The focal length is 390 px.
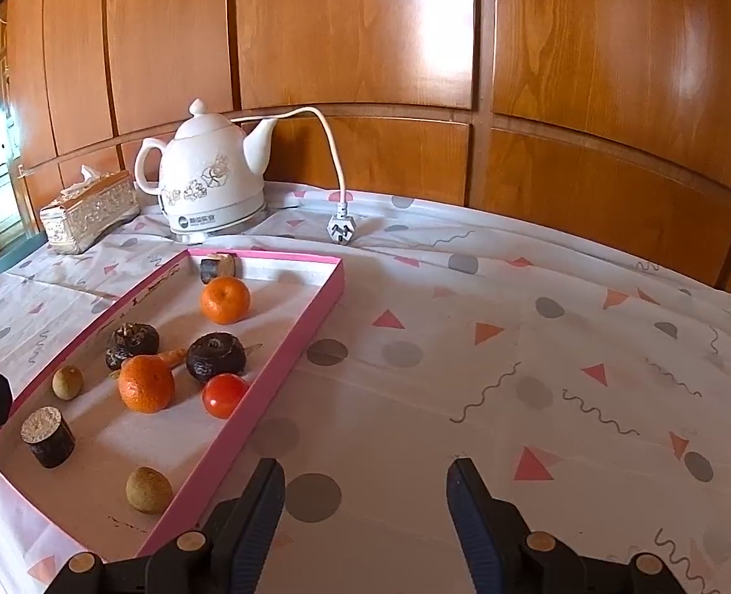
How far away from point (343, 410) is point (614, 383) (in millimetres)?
218

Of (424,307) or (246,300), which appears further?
(424,307)

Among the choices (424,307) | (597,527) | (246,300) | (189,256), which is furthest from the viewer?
(189,256)

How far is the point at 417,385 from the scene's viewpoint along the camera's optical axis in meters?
0.257

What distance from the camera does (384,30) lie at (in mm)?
421

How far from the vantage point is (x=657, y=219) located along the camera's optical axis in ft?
1.269

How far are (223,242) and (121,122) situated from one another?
0.531m

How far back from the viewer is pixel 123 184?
59.4 centimetres

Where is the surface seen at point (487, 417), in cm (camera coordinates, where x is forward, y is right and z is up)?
(23.3, 8.0, -7.6)

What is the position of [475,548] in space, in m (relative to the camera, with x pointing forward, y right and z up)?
(0.074, 0.027, -0.058)

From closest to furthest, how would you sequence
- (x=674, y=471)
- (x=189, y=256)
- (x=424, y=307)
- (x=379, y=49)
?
(x=674, y=471) < (x=424, y=307) < (x=189, y=256) < (x=379, y=49)

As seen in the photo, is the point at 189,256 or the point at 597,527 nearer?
the point at 597,527

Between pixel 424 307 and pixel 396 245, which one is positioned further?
pixel 396 245

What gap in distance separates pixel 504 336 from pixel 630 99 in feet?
1.128

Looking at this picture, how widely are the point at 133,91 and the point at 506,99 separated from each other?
0.701 m

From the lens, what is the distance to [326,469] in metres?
0.197

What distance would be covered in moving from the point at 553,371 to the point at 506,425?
0.254ft

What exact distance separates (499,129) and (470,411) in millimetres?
367

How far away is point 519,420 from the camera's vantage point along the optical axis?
0.755ft

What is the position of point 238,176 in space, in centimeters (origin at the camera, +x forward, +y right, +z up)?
(47.7, -16.4, 16.3)

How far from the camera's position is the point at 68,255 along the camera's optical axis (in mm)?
529

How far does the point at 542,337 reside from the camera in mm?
307

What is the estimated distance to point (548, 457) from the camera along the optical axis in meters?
0.204
